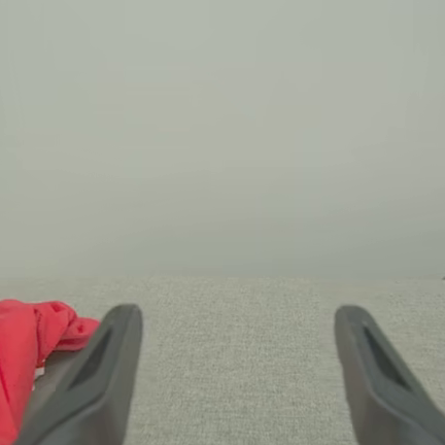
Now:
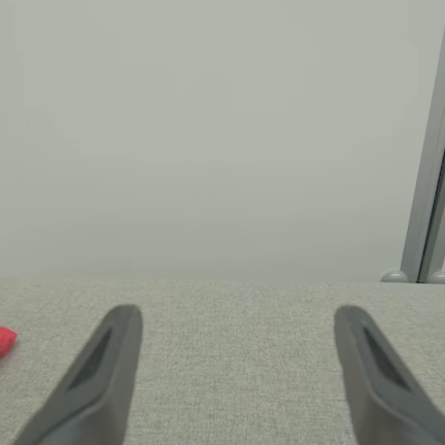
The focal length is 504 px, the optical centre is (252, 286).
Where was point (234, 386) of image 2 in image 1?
[313, 376]
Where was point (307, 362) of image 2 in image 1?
hidden
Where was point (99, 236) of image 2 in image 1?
[163, 236]
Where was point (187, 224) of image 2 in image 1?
[248, 224]
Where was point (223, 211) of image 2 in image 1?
[283, 211]
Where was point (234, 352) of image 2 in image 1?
[310, 345]
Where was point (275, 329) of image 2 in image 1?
hidden
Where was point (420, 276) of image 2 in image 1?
out of view
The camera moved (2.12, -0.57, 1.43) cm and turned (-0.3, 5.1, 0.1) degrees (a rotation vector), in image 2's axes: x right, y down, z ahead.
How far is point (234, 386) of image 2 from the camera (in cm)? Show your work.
Match in image 1: (313, 376)
Lens distortion: small
Without the rotation = (313, 376) rotated by (0.3, -5.1, -0.1) degrees = (268, 373)
Parallax in x = 268 - 234 = 34 px
Pixels from centre = 268 - 252 = 16 px
Depth = (focal length * move right - pixels from centre * move ahead) / parallax = (504 * 2.12 - 16 * 1.43) / 34 = (1068.48 - 22.88) / 34 = 1045.6 / 34 = 30.8 cm
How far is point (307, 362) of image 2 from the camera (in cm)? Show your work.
Match in image 1: hidden, so can't triangulate
Depth by eye ≈ 32.8 cm
